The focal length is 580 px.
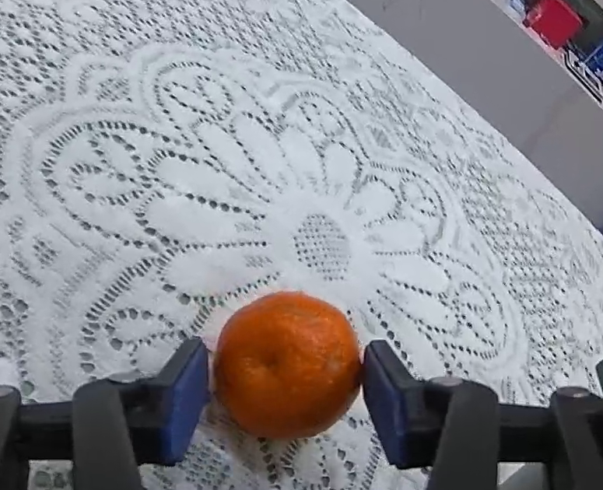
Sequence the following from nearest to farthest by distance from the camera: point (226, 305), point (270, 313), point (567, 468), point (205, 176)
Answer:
point (567, 468), point (270, 313), point (226, 305), point (205, 176)

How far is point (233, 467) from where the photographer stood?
0.163m

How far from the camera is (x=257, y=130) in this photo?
0.883ft

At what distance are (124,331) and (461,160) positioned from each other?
0.908 feet

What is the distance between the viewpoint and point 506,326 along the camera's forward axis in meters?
0.293

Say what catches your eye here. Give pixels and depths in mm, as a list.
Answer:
- orange (286, 363): 139 mm

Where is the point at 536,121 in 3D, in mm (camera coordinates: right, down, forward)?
(664, -341, 1526)

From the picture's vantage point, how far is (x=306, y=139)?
0.288 m

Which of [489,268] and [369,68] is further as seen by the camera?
[369,68]

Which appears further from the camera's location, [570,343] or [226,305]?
[570,343]

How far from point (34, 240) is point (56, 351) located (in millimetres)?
38

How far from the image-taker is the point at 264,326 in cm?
14.3

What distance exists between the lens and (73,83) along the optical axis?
21.7 cm

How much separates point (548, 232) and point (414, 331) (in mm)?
206

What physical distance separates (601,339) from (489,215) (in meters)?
0.116

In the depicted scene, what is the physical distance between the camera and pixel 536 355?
0.958 ft

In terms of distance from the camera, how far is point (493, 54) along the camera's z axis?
1.475 meters

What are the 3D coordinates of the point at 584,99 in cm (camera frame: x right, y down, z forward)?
(78.6, -39.4, 144.2)
